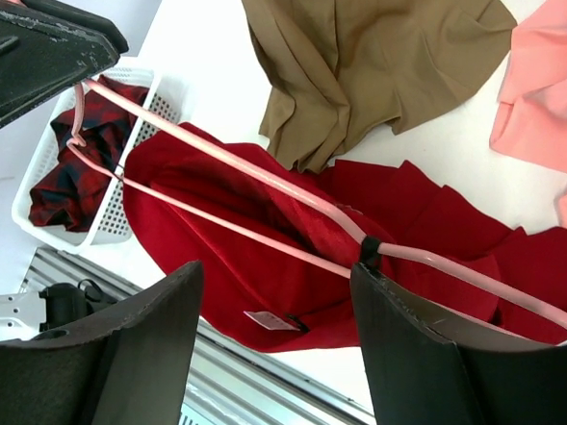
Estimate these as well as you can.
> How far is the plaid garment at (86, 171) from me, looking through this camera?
About 70 cm
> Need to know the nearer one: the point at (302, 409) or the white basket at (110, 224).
The point at (302, 409)
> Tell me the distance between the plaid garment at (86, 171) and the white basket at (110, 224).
About 15 cm
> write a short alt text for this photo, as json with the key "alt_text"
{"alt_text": "a robot gripper above a white surface with red, brown and pink cloths, next to a white basket holding a plaid cloth"}
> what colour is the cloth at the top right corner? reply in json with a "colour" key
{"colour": "pink"}
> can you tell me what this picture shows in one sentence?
a robot's black gripper fingers and some pinkish tubes are seen over a white surface with red, brown and pink cloths on it, with a white basket holding a plaid cloth off to the left.
